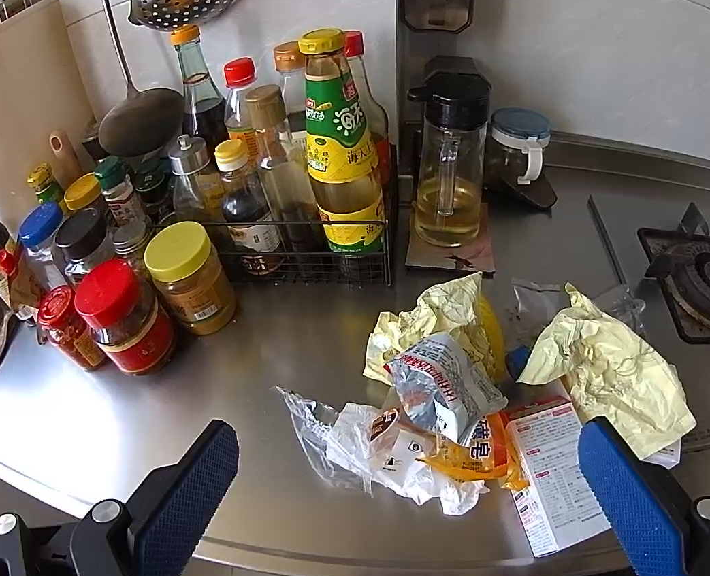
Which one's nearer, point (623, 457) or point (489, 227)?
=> Point (623, 457).
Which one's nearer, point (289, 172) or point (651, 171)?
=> Point (289, 172).
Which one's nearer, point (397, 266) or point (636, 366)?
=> Point (636, 366).
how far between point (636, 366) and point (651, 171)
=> 486 millimetres.
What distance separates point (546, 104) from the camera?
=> 550 millimetres.
